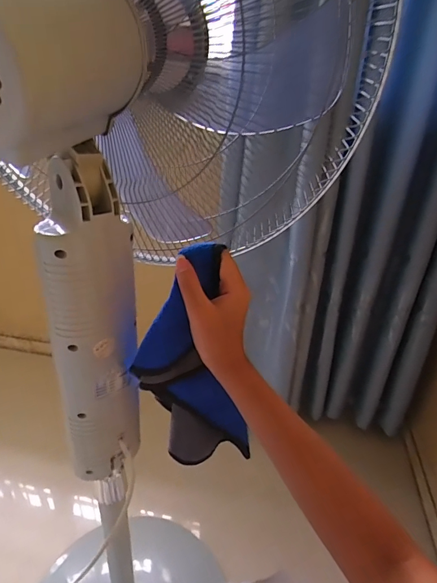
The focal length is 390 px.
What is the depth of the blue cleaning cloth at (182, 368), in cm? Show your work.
Endpoints: (180, 250), (205, 460)
Actual size ≈ 23.8 cm
Size in pixels = √((205 − 180)² + (460 − 250)²) = 211 px
Depth = focal length × actual size / size in pixels = 390 × 23.8 / 211 = 44.0 cm
